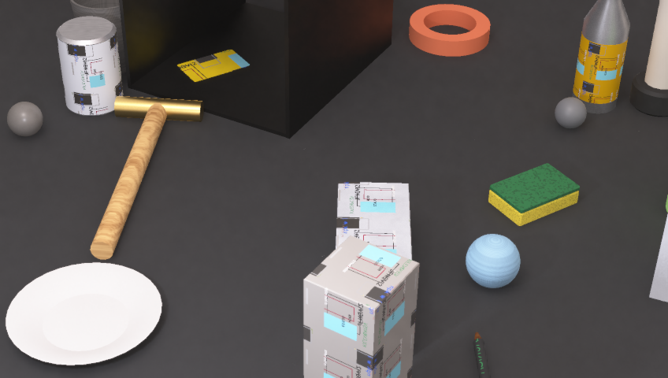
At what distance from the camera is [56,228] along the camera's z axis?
4.265ft

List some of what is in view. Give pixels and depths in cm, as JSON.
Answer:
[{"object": "hammer", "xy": [138, 160], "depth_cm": 137.0}]

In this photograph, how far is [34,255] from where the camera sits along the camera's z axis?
1.261 metres

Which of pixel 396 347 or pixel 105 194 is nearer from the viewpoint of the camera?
pixel 396 347

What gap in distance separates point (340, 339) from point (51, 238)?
48.6 centimetres

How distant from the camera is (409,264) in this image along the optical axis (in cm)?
93.0

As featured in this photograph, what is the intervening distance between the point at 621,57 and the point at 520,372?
0.528 meters

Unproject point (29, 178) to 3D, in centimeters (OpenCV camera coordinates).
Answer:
(-36.2, -1.3, 137.9)

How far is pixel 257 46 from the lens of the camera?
5.380 feet

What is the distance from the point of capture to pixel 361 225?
119.4 cm

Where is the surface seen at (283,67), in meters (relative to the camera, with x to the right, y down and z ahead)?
(-0.069, -0.167, 1.593)

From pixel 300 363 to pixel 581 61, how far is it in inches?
23.77

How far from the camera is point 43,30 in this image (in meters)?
1.683

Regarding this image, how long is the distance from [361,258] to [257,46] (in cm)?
76.3

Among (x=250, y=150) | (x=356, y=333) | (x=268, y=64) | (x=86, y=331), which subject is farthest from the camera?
(x=268, y=64)

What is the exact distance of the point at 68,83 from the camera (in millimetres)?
1470

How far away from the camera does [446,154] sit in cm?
143.2

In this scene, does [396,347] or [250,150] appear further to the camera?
[250,150]
